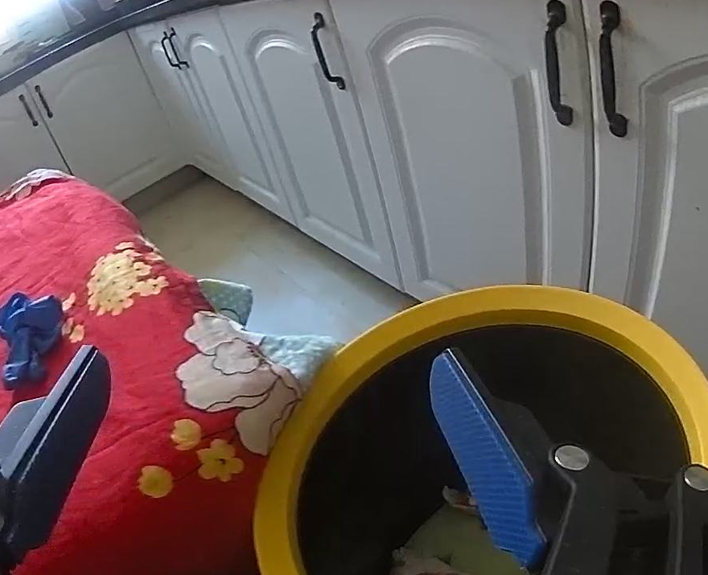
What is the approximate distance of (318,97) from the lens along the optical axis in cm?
80.6

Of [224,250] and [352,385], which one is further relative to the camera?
[224,250]

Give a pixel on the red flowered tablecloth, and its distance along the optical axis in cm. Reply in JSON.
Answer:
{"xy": [82, 505], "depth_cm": 21.3}

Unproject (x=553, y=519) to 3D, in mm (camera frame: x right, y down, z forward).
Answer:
(35, 39, 72)

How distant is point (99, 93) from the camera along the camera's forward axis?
148.0 centimetres

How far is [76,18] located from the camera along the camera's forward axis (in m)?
1.66

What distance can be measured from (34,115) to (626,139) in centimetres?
171.7

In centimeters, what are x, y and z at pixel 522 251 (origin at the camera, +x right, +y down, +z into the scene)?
(22.7, -4.3, 63.6)

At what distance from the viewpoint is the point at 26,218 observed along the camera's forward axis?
1.718ft

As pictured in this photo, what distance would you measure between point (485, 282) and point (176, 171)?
143.6 centimetres

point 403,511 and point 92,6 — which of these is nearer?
point 403,511

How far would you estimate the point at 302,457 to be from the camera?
0.29 metres

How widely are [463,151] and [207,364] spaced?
46.0cm

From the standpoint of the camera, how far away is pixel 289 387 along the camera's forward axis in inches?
11.11

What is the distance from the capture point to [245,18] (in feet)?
2.69

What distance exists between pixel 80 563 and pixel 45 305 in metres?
0.21

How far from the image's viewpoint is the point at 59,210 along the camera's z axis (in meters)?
0.50

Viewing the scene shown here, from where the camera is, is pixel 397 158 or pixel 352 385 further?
pixel 397 158
